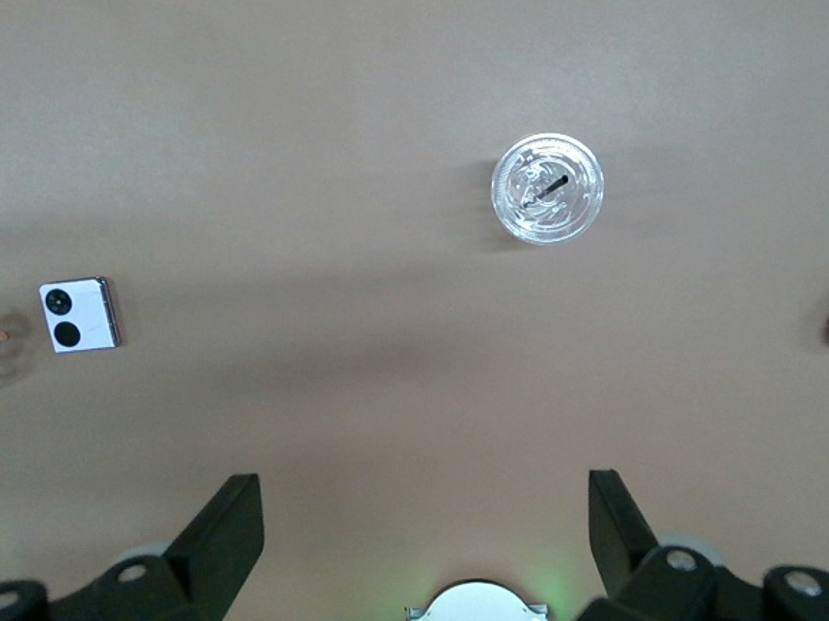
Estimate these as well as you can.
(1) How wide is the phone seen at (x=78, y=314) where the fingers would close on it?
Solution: 8.2 centimetres
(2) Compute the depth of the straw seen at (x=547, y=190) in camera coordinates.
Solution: 47.9 centimetres
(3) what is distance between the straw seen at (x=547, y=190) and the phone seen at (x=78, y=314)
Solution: 56.6 centimetres
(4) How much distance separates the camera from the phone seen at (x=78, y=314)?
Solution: 64.9 centimetres
